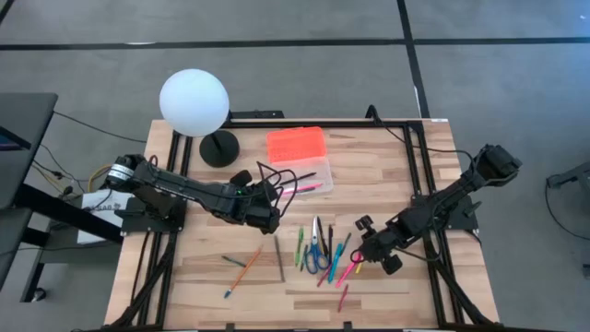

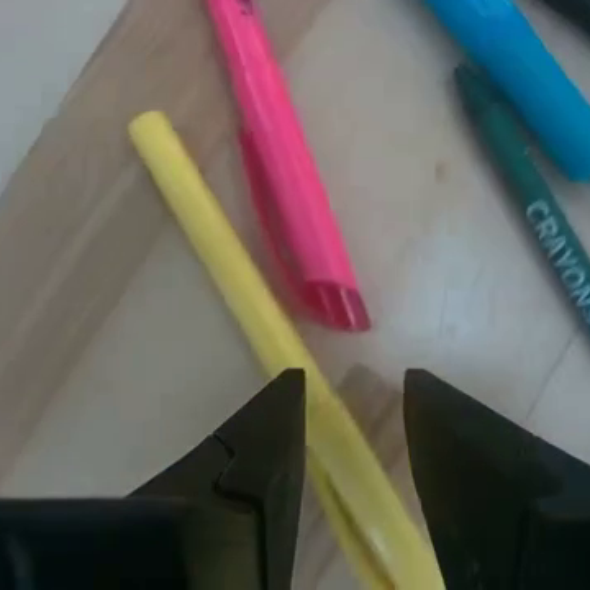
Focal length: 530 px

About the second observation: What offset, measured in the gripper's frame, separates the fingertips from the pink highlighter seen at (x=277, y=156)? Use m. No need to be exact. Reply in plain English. The move is 0.02 m left, 0.04 m up and 0.02 m forward.
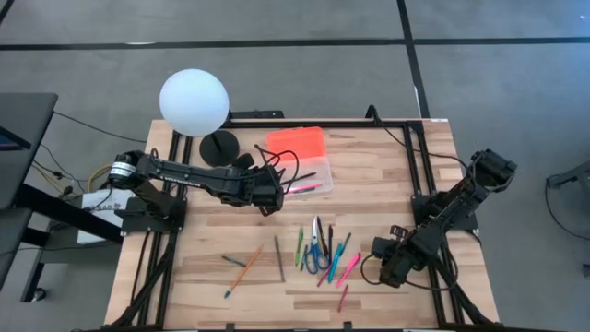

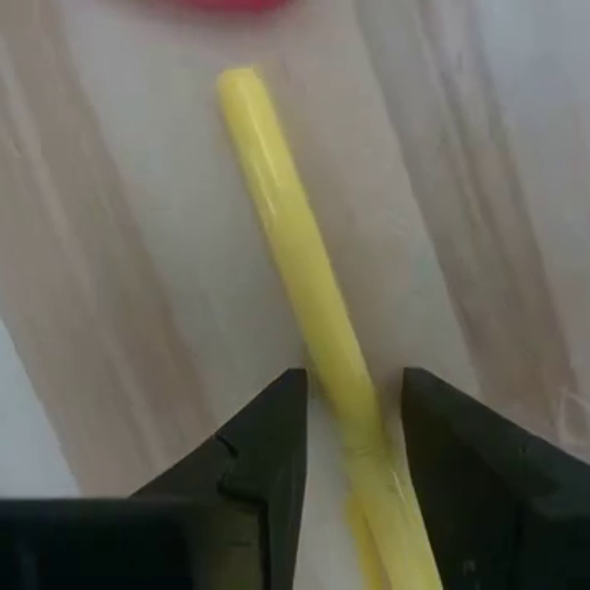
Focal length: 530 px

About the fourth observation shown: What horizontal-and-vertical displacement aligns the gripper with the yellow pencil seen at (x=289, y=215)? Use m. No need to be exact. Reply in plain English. I'd say 0.01 m left and 0.03 m up.
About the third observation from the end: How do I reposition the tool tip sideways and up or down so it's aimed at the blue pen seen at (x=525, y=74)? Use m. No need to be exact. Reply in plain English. Move 0.04 m right and 0.06 m up to align with the blue pen seen at (x=525, y=74).
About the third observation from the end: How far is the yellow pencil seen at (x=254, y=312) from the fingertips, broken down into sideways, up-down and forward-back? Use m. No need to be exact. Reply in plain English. Roughly 0.02 m left, 0.01 m up and 0.01 m forward.
